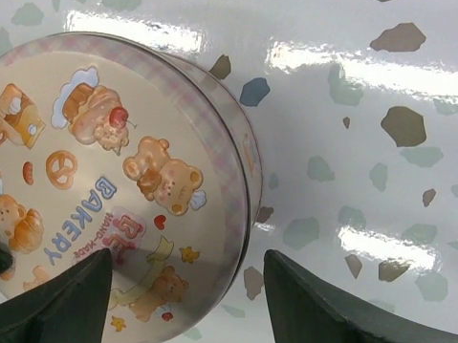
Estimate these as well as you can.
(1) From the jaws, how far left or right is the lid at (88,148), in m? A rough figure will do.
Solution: That's 0.04 m to the left.
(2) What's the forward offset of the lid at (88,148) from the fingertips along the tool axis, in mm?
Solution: I'd say 25 mm.
